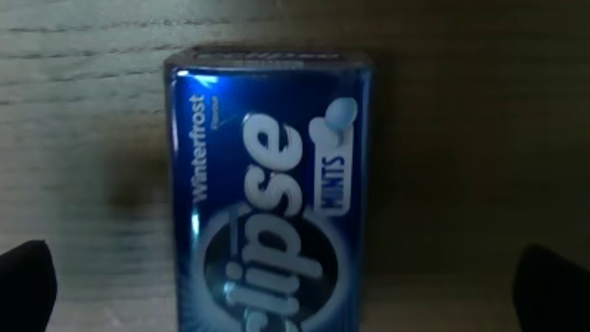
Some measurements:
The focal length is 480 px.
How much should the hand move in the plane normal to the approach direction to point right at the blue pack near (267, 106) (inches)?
Left by 0.2 inches / up by 1.1 inches.
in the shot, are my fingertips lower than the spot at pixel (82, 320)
No.
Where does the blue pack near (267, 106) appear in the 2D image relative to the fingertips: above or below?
Above.
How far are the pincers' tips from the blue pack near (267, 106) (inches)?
~1.2 inches.
